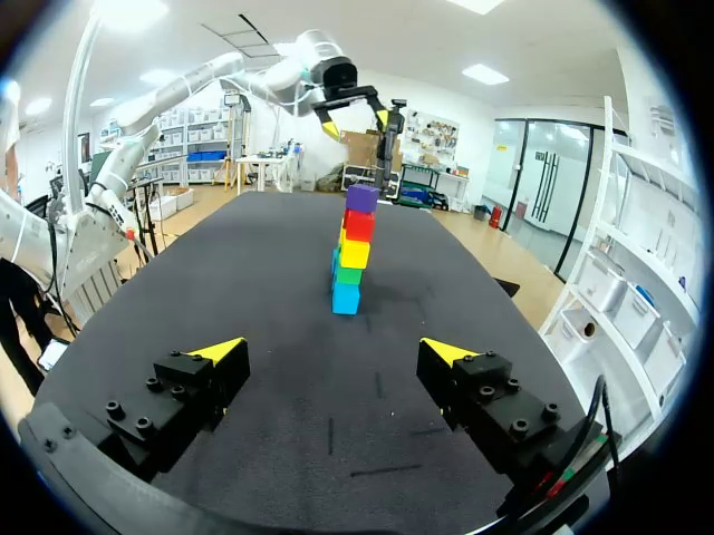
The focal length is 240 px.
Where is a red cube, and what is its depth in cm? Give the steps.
Pixel: (358, 223)
Opposite edges: (345, 224), (372, 227)
Span in pixels = sqrt((372 - 345)**2 + (227 - 224)**2) = 27 px
Actual span ~ 3.2 cm
Distance from the camera = focal length * actual span / span in pixels = 240 * 3.2 / 27 = 28.4 cm
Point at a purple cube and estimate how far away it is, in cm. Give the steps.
Pixel: (363, 197)
Opposite edges: (347, 195), (376, 202)
Span in pixels = sqrt((376 - 347)**2 + (202 - 195)**2) = 30 px
Actual span ~ 3.4 cm
Distance from the camera = focal length * actual span / span in pixels = 240 * 3.4 / 30 = 27.2 cm
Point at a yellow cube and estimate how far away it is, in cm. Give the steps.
Pixel: (355, 251)
Opposite edges: (341, 252), (368, 256)
Span in pixels = sqrt((368 - 341)**2 + (256 - 252)**2) = 27 px
Actual span ~ 3.3 cm
Distance from the camera = focal length * actual span / span in pixels = 240 * 3.3 / 27 = 29.3 cm
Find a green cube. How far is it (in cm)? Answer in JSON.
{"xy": [346, 275], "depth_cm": 28.8}
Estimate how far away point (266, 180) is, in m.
3.83
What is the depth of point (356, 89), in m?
0.37
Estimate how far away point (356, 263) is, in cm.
28.0
